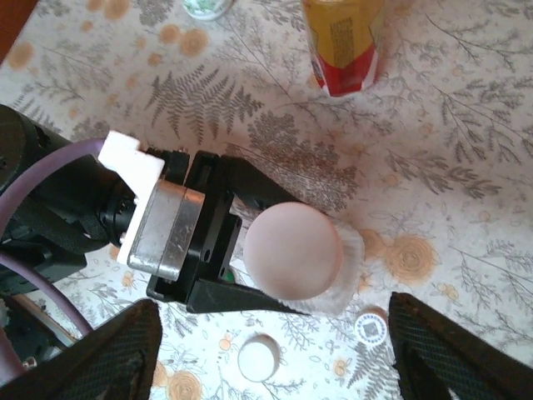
State the lateral offset of the patterned white cap at (372, 329) with respect to the gripper tips. Measure in meters. Round it. right 0.03 metres
Depth to the patterned white cap at (372, 329), please. Measure in meters. Round it. 0.09 metres
